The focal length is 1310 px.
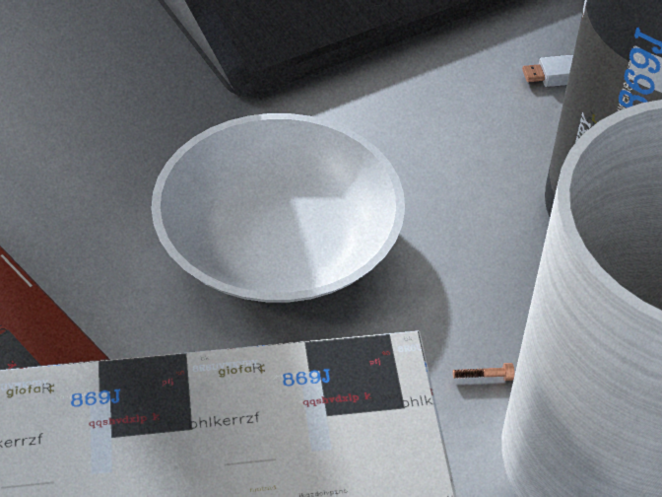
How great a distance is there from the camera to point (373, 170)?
460mm

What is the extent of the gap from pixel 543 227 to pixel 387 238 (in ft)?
0.210

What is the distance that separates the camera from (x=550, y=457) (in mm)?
363

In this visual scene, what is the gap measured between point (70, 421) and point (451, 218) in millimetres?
193

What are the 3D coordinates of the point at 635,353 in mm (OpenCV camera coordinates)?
(72, 25, 309)

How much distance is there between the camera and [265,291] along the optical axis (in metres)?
0.434

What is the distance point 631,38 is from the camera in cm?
38.1

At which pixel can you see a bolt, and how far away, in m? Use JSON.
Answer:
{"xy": [487, 372], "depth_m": 0.418}

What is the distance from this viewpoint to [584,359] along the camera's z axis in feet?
1.068

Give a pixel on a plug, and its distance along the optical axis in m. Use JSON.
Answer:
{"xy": [550, 70], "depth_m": 0.510}

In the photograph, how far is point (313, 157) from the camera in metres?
0.472

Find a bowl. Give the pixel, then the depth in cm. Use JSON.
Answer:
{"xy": [278, 207], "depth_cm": 46.3}

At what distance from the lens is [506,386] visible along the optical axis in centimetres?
42.0

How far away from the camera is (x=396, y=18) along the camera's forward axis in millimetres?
519

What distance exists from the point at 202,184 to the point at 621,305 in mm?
198

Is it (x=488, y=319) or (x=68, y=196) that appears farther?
(x=68, y=196)

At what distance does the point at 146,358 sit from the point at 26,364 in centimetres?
5.7

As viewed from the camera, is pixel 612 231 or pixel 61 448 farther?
pixel 612 231

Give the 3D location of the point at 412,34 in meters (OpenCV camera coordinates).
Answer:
(0.033, -0.086, 0.526)
